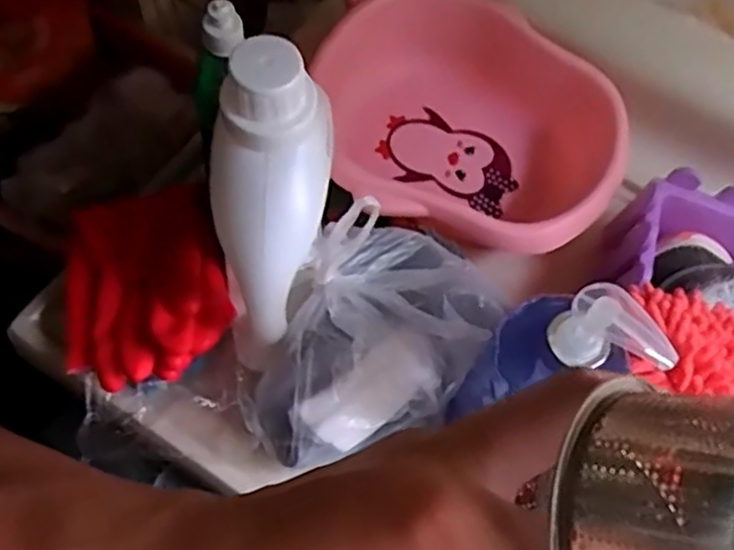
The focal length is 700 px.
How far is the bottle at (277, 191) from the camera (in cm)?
48.3
